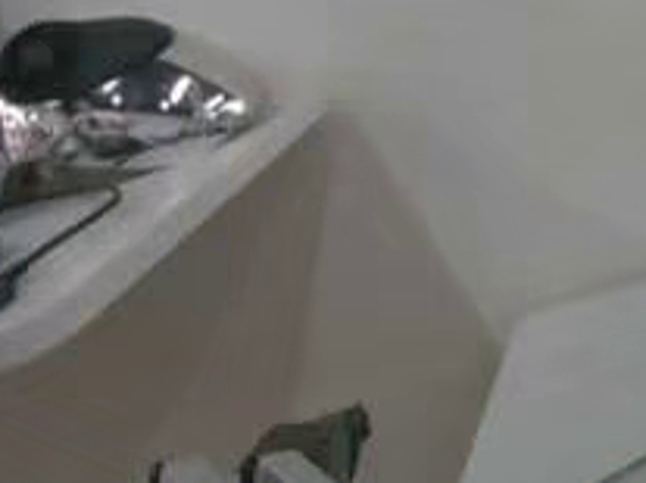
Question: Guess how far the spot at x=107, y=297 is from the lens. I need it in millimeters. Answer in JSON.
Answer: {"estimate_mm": 494}

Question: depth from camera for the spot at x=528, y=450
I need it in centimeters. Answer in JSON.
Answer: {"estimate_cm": 58.9}

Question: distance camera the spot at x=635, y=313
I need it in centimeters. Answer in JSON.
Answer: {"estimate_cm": 67.7}

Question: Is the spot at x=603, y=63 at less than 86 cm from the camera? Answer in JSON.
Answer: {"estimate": true}

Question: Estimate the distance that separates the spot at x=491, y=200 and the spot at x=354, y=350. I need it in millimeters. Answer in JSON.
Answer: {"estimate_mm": 174}

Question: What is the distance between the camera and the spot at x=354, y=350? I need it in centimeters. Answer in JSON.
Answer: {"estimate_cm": 82.6}

